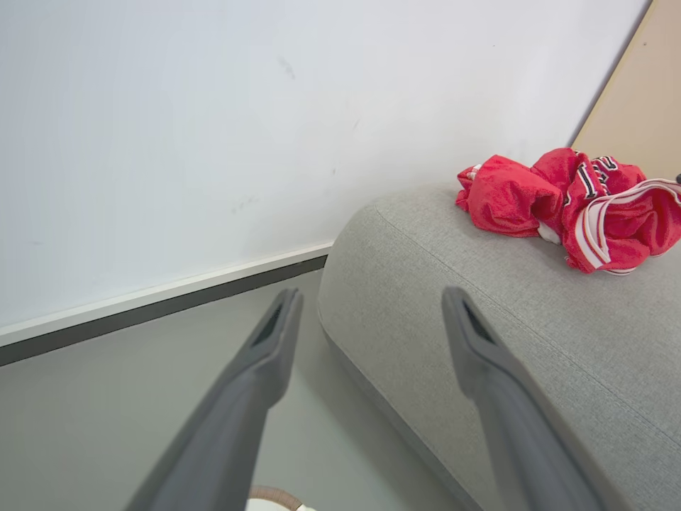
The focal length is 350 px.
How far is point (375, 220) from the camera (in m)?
0.474
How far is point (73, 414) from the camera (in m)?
0.470
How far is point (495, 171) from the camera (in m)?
0.430
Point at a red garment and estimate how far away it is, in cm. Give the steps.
Pixel: (582, 201)
Opposite edges: (475, 166), (673, 244)
Apparent size = √((673 − 475)² + (244 − 166)²) = 213 px
True size ≈ 24.4 cm
Distance = focal length × true size ÷ apparent size = 350 × 24.4 ÷ 213 = 40.1 cm
